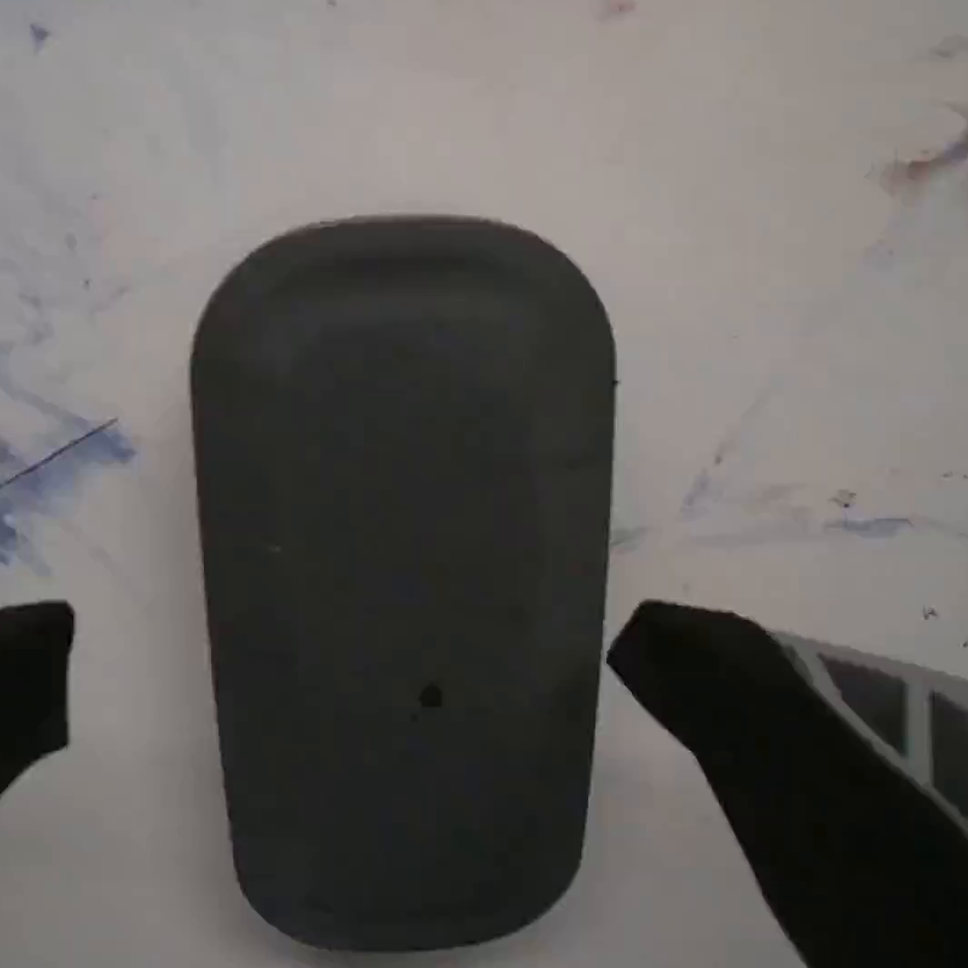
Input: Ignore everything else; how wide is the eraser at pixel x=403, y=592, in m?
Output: I'd estimate 0.059 meters.
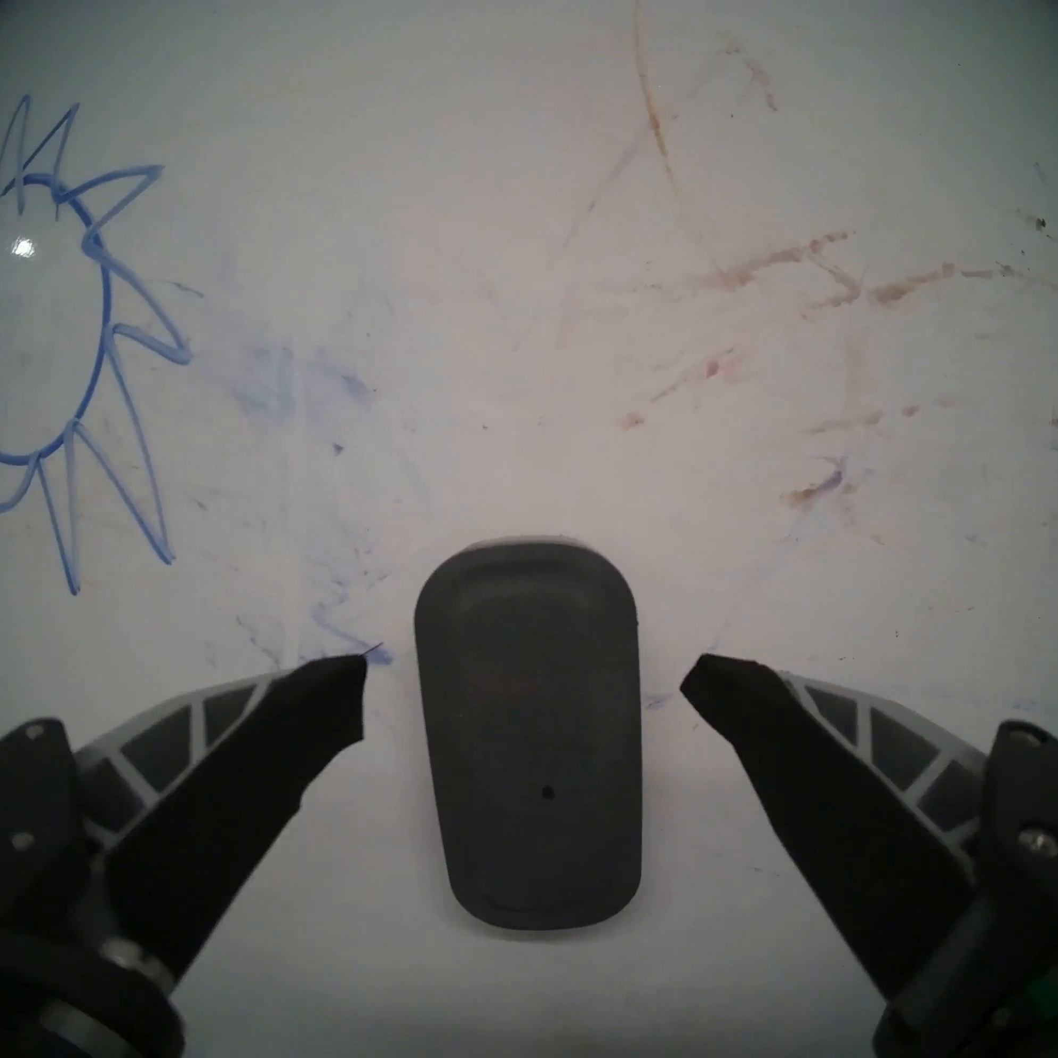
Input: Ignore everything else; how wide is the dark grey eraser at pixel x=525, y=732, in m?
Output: I'd estimate 0.059 meters.
